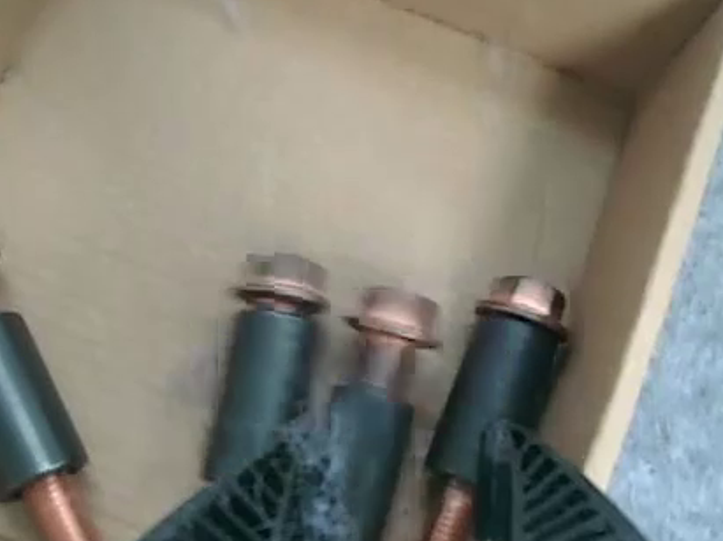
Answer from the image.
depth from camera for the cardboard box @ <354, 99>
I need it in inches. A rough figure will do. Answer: 8
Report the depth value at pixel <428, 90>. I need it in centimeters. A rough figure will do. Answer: 20
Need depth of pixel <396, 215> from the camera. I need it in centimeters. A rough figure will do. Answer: 19
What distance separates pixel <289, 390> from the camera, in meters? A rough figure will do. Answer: 0.16
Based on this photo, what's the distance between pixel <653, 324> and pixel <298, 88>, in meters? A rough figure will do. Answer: 0.11
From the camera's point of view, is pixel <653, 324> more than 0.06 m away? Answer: Yes
